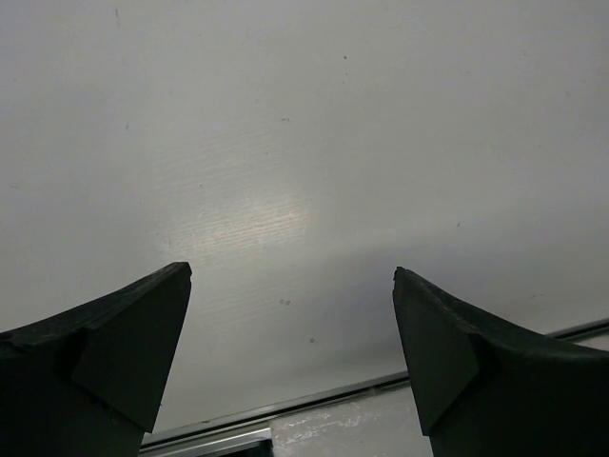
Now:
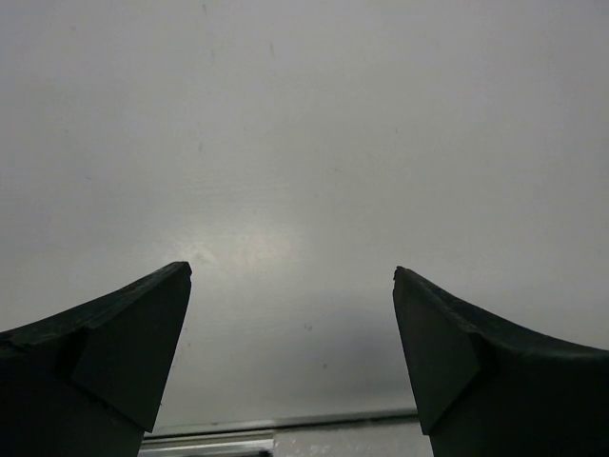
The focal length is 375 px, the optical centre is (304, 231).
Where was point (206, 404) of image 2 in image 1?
[195, 402]
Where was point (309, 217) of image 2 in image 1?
[266, 179]
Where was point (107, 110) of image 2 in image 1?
[18, 105]
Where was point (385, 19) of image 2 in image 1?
out of view
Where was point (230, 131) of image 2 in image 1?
[159, 100]
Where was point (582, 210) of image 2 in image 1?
[587, 106]
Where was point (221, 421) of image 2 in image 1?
[214, 417]
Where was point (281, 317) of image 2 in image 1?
[256, 296]
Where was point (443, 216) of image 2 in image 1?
[421, 147]
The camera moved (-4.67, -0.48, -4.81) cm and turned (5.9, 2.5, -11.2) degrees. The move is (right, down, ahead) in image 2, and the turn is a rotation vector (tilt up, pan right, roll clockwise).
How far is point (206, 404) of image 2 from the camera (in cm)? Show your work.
Match in image 1: (195, 402)
Lens distortion: small
Corrected for the turn = (195, 402) rotated by (-5.9, -2.5, 11.2) degrees = (133, 426)
Disparity in x = 133 - 206 = -73 px
Pixels from centre = 133 - 304 = -171 px
Depth = (focal length * move right - pixels from centre * move ahead) / disparity = (375 * (-4.67) - (-171) * (-4.81)) / (-73) = (-1751.25 - 822.51) / (-73) = -2573.76 / (-73) = 35.3 cm
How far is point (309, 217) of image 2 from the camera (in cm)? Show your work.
Match in image 1: (266, 179)
Lens distortion: small
Corrected for the turn = (266, 179) rotated by (-5.9, -2.5, 11.2) degrees = (257, 210)
Disparity in x = 257 - 309 = -52 px
Pixels from centre = 257 - 304 = -47 px
Depth = (focal length * move right - pixels from centre * move ahead) / disparity = (375 * (-4.67) - (-47) * (-4.81)) / (-52) = (-1751.25 - 226.07) / (-52) = -1977.32 / (-52) = 38.0 cm
